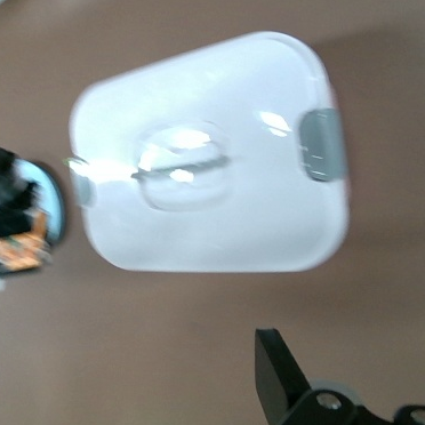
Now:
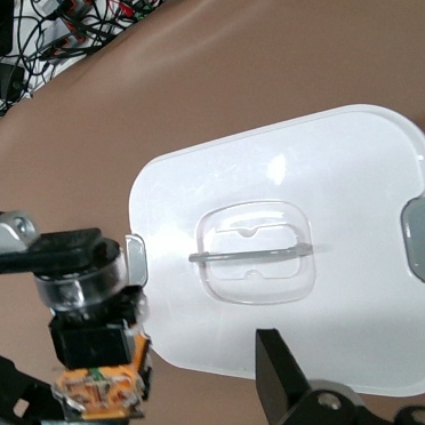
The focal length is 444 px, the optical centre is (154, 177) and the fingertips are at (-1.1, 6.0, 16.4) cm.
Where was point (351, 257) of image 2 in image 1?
[260, 165]
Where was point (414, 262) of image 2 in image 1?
[305, 166]
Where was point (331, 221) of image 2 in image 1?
[244, 135]
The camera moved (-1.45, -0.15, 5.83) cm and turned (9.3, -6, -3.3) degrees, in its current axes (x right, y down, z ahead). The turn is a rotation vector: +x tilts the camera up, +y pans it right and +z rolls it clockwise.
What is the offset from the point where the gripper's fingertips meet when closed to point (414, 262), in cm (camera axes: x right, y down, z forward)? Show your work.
In image 1: (305, 166)
Lens distortion: small
Without the rotation = (305, 166) rotated by (-9.3, 6, 3.3) degrees = (359, 250)
Disparity in x = 359 - 414 = -55 px
Pixels from centre = 359 - 154 = 205 px
Depth = (focal length · move right - pixels from centre · move ahead) / disparity = (444 · (-1.45) - 205 · 5.83) / (-55) = (-643.8 - 1195.15) / (-55) = -1838.95 / (-55) = 33.4 cm
Right of the camera ≈ 19.7 cm
Down from the camera ≈ 6.5 cm
Offset = (right, down, depth) - fingertips = (19.7, 6.5, 33.4) - (-1.1, 6.0, 16.4) = (20.8, 0.5, 17.0) cm
Between the fingers? no
